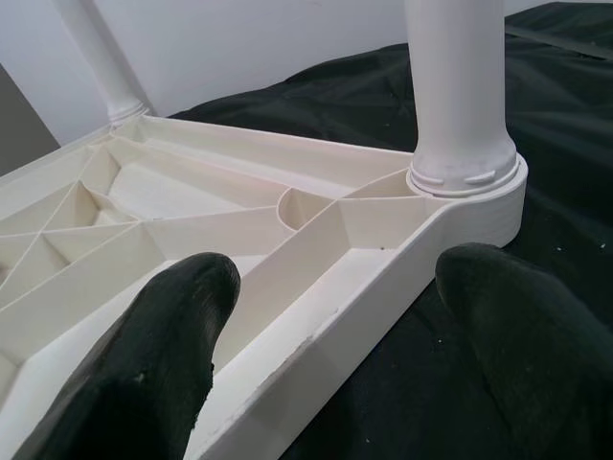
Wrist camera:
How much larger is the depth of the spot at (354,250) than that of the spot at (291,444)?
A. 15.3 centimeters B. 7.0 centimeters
B.
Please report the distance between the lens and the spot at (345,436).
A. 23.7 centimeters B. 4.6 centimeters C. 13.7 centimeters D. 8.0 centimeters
C.
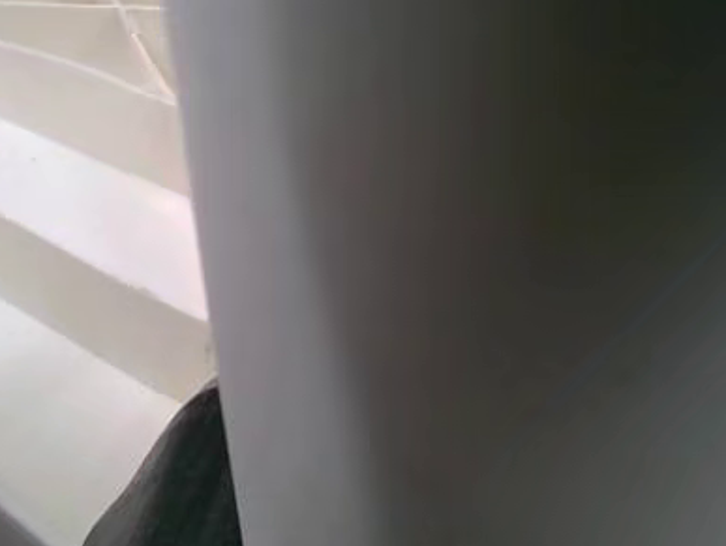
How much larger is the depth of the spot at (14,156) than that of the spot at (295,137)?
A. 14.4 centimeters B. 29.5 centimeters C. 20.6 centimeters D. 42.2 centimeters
A.
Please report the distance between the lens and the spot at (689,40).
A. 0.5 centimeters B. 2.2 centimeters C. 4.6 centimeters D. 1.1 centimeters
C.
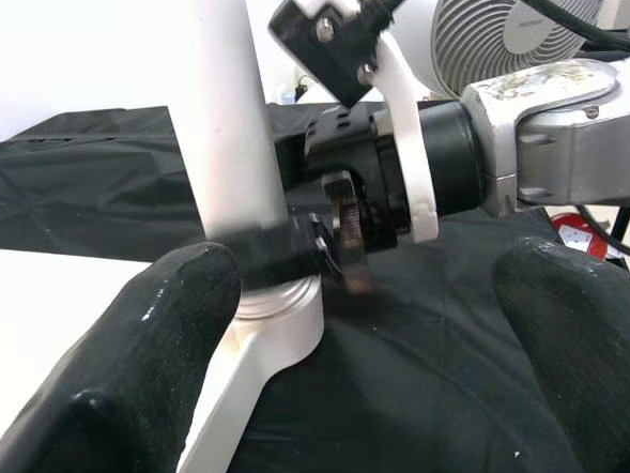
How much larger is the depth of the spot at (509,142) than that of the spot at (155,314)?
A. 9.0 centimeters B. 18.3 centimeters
A.
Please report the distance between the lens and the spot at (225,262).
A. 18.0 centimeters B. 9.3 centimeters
B.
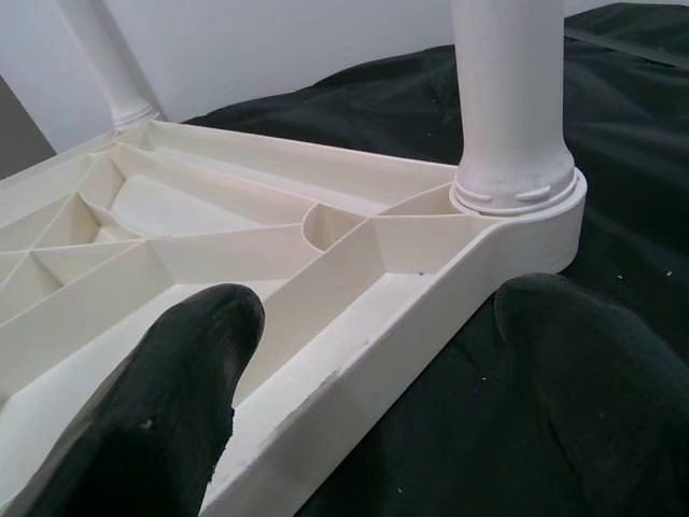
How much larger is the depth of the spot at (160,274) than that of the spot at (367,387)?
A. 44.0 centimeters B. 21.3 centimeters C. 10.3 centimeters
C.
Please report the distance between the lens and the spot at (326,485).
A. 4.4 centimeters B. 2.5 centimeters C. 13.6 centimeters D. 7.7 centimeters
C.
